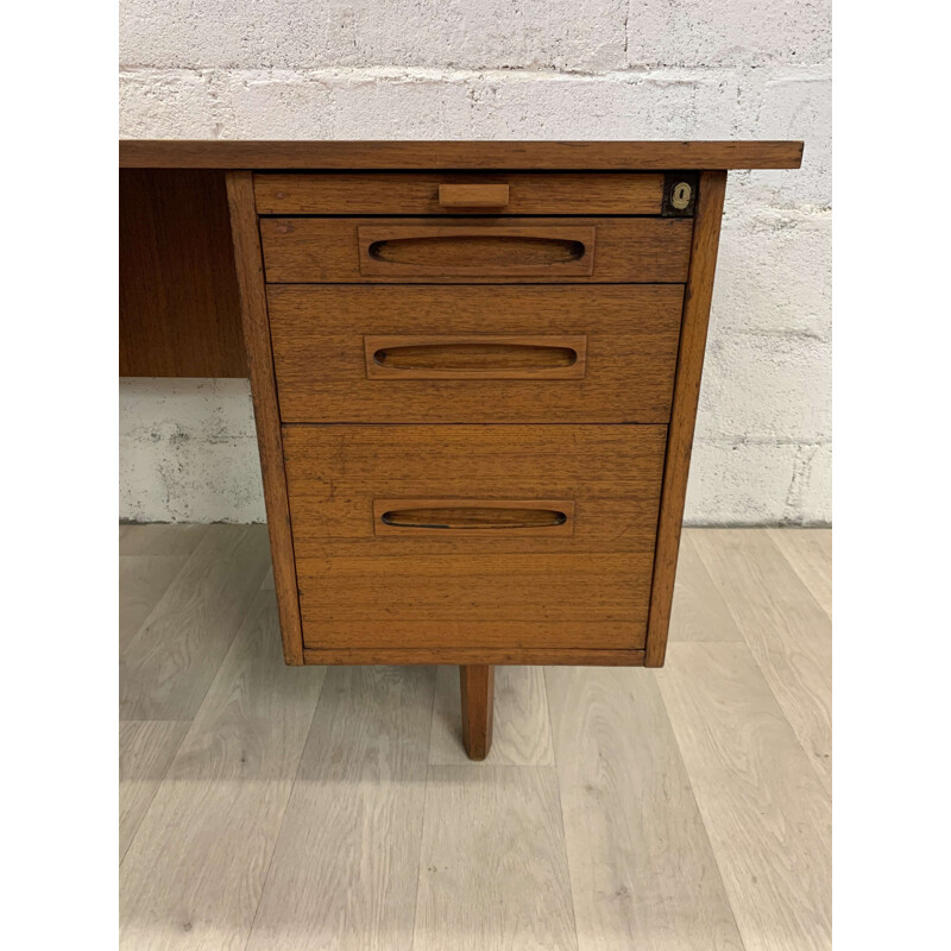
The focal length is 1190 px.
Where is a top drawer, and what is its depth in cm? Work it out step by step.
Pixel: (461, 194)
Edge pixels: (254, 194), (661, 194)
Span in pixels = 661 - 254 = 407 px
True span ≈ 38.7 cm
Depth = focal length · true span / span in pixels = 1190 · 38.7 / 407 = 113.2 cm
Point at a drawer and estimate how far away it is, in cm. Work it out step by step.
Pixel: (474, 249)
Edge pixels: (264, 249), (688, 249)
Span in pixels = 688 - 264 = 424 px
True span ≈ 41.0 cm
Depth = focal length · true span / span in pixels = 1190 · 41.0 / 424 = 115.1 cm
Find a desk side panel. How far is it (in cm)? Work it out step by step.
Pixel: (266, 403)
Edge pixels: (238, 171), (295, 663)
Span in pixels = √((295 - 238)² + (663 - 171)²) = 495 px
True span ≈ 49.8 cm
Depth = focal length · true span / span in pixels = 1190 · 49.8 / 495 = 119.7 cm
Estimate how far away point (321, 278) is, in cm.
116.1
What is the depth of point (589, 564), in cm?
126.1
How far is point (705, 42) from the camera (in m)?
1.705
